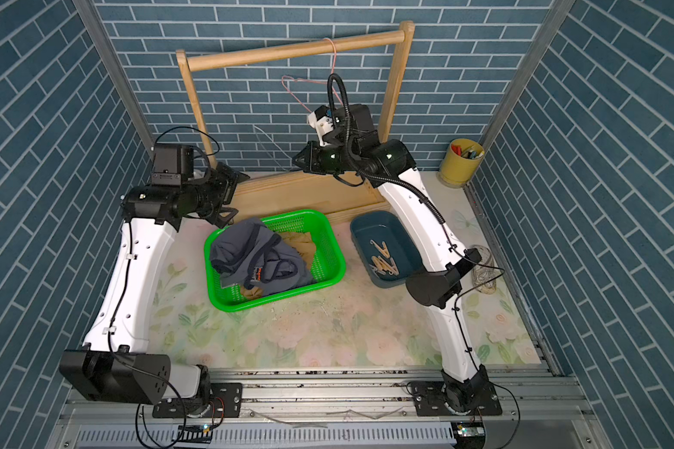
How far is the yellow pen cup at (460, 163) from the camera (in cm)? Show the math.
Real size ≈ 13.1 cm
Edge pixels: (444, 155), (475, 171)
Size in the image = √((475 - 444)² + (171 - 155)²) = 35 px
Focal length ≈ 320 px
Distance = focal length · real size / size in the image = 320 · 13.1 / 35 = 119.8 cm
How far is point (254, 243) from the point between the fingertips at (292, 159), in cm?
26.3
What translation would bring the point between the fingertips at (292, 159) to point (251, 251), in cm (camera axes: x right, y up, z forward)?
-11.2, -23.1, 8.3
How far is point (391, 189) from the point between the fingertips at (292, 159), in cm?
29.1
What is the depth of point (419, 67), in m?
0.94
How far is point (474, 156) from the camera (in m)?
1.12
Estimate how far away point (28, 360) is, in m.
0.65
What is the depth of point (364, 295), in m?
0.93
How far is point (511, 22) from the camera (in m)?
0.85
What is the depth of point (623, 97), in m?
0.66
